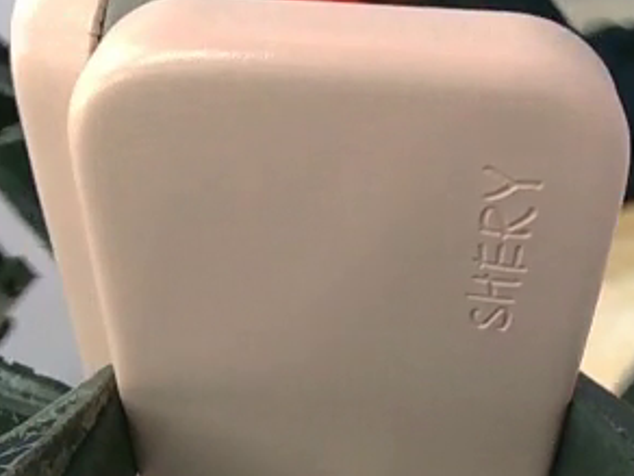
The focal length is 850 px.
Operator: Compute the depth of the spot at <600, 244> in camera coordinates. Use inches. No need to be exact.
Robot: 4 in
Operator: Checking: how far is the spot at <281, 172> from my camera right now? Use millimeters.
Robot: 102 mm
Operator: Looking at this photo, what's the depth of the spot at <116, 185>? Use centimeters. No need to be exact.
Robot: 11 cm
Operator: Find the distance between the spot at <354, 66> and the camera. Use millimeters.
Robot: 94 mm
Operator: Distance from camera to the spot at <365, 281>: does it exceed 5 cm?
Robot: yes
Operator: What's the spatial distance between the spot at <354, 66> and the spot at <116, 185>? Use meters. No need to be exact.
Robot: 0.03 m
